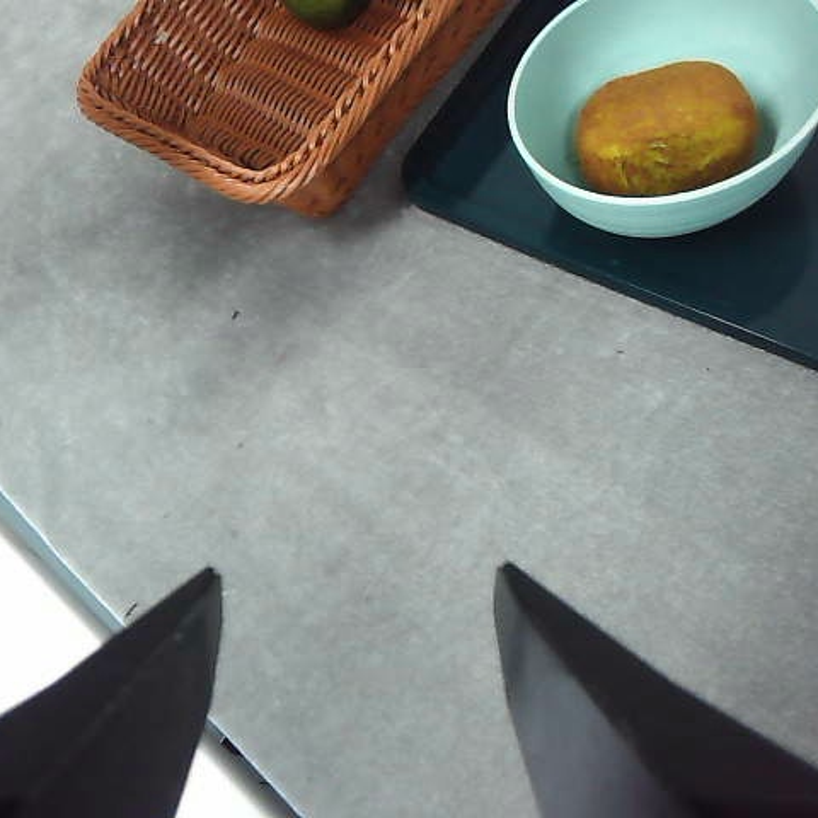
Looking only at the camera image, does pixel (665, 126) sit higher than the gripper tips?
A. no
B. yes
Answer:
B
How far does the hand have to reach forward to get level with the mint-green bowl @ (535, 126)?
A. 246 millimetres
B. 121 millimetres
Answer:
A
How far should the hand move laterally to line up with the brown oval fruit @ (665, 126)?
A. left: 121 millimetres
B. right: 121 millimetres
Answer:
B
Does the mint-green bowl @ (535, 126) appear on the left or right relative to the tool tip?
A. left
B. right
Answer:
B
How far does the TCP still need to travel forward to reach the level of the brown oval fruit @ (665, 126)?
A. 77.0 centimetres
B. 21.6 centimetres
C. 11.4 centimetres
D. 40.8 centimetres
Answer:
B
